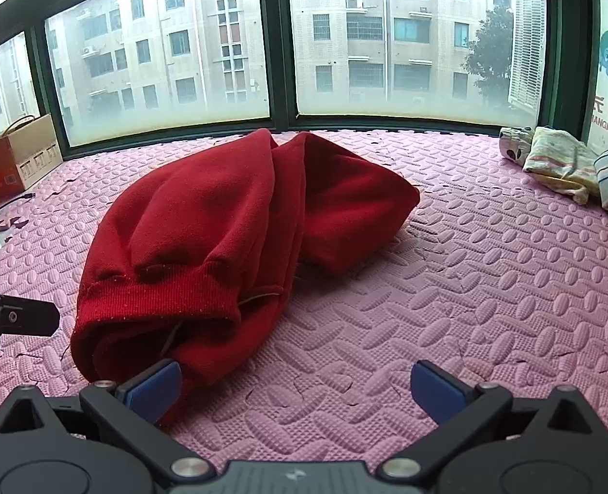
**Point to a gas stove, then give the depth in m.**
Not visible.

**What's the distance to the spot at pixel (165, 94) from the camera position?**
~0.729 meters.

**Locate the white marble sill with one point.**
No white marble sill visible.

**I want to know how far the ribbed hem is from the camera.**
~0.194 meters.

